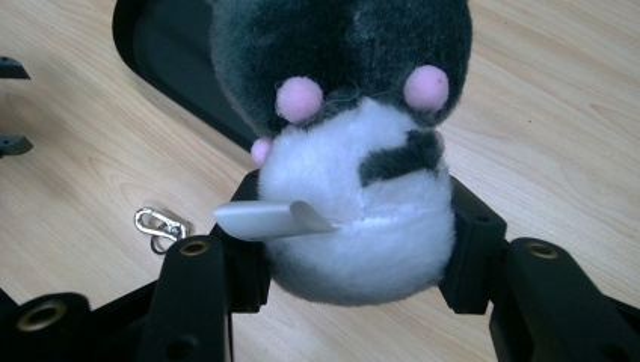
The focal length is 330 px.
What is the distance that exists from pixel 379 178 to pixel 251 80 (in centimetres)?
3.4

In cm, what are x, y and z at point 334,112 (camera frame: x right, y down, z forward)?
(0.3, -1.4, 6.9)

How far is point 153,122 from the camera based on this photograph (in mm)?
314

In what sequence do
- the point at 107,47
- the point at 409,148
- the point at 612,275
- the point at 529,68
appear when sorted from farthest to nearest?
1. the point at 107,47
2. the point at 529,68
3. the point at 612,275
4. the point at 409,148

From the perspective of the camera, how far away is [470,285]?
7.7 centimetres

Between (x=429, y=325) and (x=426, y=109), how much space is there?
0.23m

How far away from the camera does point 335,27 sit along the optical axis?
6.5 cm

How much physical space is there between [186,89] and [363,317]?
26.1 centimetres

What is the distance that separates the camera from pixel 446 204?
3.01 inches

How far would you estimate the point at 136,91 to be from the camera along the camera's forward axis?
0.32 metres

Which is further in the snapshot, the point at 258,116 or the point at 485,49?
the point at 485,49

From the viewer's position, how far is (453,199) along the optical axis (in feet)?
0.28

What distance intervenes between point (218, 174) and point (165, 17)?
6.98 inches

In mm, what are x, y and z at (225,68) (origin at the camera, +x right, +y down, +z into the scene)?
(-20, -25, 72)

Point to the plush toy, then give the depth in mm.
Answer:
(355,151), 68 mm

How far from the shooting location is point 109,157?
1.025 ft

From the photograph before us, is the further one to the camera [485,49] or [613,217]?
[485,49]

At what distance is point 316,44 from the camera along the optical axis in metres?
0.07
